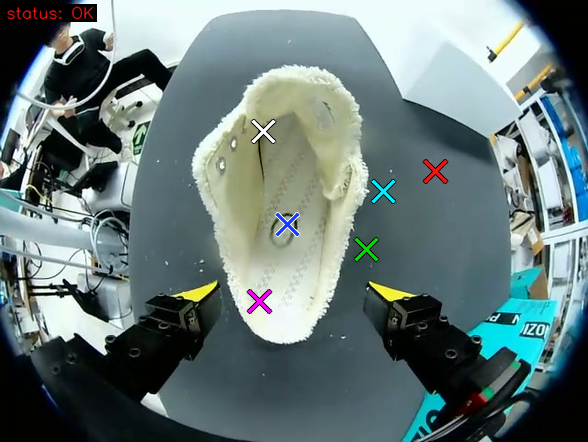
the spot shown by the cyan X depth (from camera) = 20.0 cm
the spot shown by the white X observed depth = 19.2 cm
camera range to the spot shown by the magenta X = 15.9 cm
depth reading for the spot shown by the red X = 21.3 cm
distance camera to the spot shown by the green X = 18.7 cm
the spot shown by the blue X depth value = 17.5 cm
